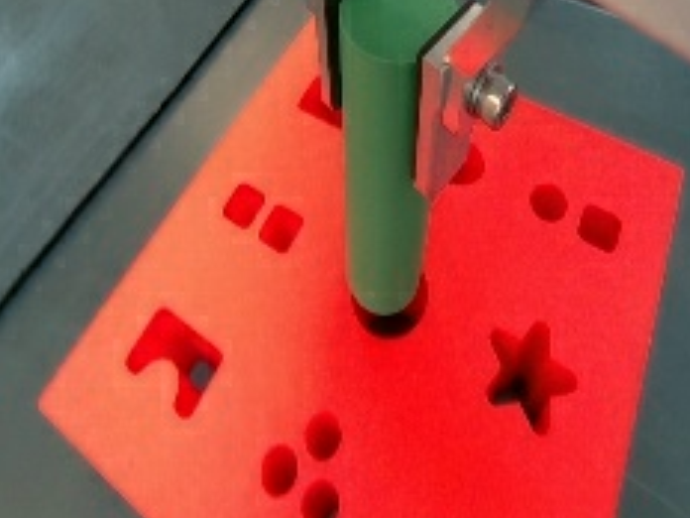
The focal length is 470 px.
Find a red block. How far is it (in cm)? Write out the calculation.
Pixel: (233, 388)
Endpoints: (131, 269), (632, 432)
Apparent size = √((632 − 131)² + (432 − 269)²) = 527 px
Actual size ≈ 23.1 cm
Distance from the camera = focal length × actual size / apparent size = 470 × 23.1 / 527 = 20.6 cm
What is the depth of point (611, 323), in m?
0.199
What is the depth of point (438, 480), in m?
0.178
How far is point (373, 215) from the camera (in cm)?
15.3
